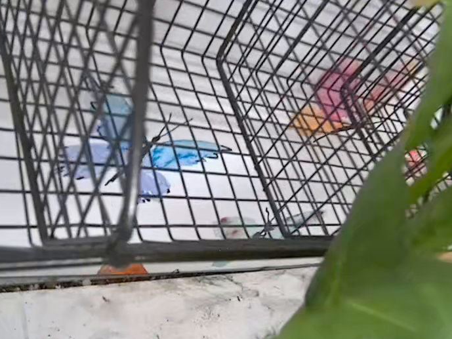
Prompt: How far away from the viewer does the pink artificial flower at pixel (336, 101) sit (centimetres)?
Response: 36.0

